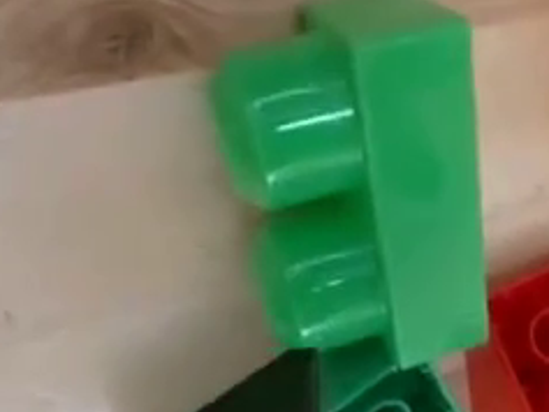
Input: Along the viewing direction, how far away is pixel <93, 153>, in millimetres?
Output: About 135 mm.
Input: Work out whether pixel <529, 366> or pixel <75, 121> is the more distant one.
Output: Pixel <529, 366> sits farther back.
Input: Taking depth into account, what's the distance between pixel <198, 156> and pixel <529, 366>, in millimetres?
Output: Just about 93 mm.
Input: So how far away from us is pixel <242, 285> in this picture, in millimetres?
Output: Maybe 156 mm.
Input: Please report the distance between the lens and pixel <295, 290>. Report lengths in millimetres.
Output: About 133 mm from the camera.
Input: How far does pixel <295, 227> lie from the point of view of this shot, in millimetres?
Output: 136 mm from the camera.
